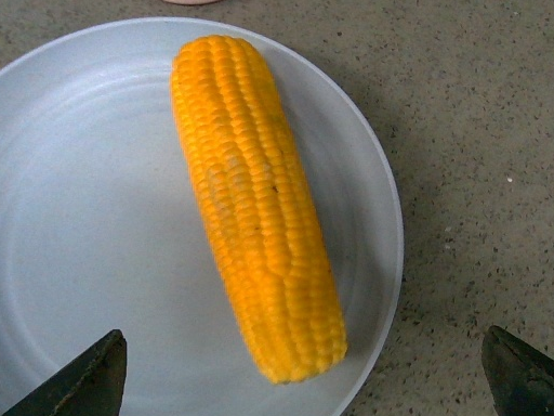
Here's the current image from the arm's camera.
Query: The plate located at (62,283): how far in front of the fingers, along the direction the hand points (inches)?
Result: 3.6 in.
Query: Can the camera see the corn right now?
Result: Yes.
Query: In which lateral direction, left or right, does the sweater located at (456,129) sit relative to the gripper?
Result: This photo doesn't show any sweater.
